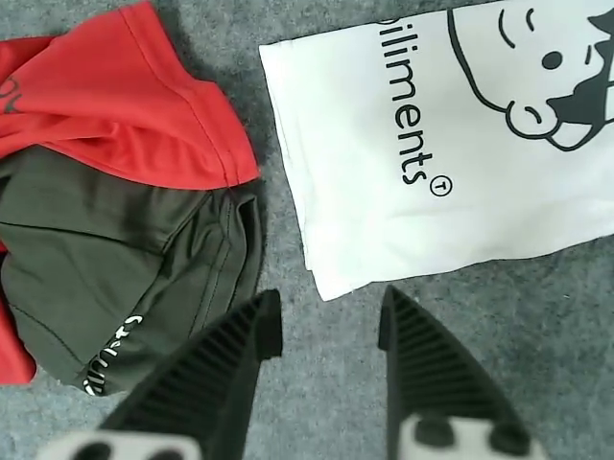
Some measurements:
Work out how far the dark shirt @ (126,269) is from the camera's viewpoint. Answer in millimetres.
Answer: The depth is 240 millimetres.
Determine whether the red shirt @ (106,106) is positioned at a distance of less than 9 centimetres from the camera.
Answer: no
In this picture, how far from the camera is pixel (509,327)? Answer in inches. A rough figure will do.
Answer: 10 inches.
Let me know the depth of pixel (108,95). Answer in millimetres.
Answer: It's about 208 millimetres away.
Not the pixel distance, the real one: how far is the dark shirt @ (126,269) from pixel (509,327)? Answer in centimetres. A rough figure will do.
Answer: 22 centimetres
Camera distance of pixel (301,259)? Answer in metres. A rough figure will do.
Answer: Depth: 0.26 metres.
